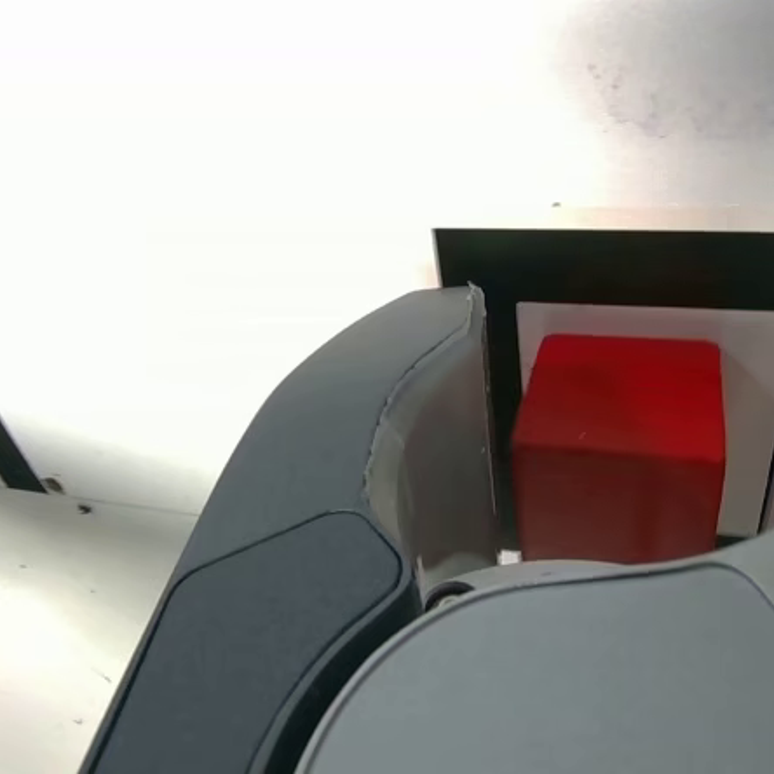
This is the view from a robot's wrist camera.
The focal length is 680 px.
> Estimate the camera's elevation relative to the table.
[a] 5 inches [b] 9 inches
a
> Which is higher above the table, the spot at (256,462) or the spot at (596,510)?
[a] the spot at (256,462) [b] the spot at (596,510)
a
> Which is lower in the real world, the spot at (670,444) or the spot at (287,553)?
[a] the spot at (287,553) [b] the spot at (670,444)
b
